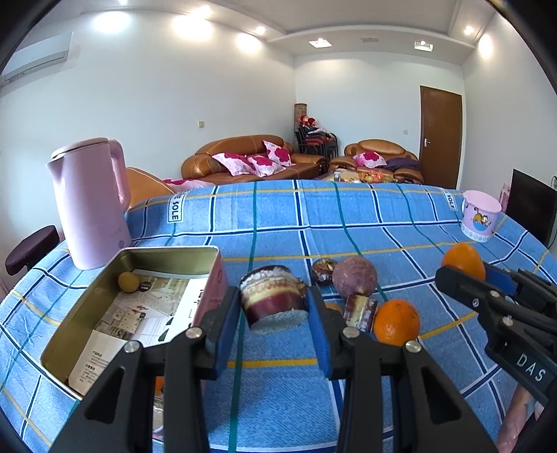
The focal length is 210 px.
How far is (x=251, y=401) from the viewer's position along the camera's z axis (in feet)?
0.404

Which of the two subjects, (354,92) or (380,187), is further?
(354,92)

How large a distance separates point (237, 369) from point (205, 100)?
291.7 centimetres

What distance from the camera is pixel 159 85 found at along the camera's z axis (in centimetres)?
165.7

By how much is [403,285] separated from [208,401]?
0.794 ft

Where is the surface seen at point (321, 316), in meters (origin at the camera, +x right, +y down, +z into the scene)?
(0.022, 0.035, 0.088)

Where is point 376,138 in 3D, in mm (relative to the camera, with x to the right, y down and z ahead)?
(1953, -1883, 3352)

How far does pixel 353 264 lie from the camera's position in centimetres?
19.8

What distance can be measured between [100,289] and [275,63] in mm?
4401

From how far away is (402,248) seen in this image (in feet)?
0.951

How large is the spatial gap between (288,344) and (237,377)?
53mm

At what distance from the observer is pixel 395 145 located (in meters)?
2.971

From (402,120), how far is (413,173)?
129.8cm

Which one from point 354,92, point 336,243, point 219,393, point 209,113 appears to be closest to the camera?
point 219,393

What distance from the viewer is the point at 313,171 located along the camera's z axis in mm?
2971

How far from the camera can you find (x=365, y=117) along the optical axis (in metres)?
3.290

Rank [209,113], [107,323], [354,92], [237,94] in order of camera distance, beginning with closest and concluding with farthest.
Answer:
[107,323]
[209,113]
[237,94]
[354,92]

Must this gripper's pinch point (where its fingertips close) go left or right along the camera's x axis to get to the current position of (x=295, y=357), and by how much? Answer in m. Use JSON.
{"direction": "right", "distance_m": 0.020}

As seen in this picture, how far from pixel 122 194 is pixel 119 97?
2025 millimetres

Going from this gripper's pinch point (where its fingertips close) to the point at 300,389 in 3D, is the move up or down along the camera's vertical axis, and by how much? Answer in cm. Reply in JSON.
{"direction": "down", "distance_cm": 8.0}

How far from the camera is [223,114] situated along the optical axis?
253.1 cm

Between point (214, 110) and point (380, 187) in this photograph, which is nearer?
point (380, 187)

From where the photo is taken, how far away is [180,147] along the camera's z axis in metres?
2.177

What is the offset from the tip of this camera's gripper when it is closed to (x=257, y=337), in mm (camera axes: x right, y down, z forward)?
(-13, 55, 48)

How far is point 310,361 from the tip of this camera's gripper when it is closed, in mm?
78

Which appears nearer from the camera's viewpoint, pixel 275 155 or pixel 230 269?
pixel 230 269

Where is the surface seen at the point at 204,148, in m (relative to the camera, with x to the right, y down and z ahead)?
(-0.839, -1.108, 2.358)
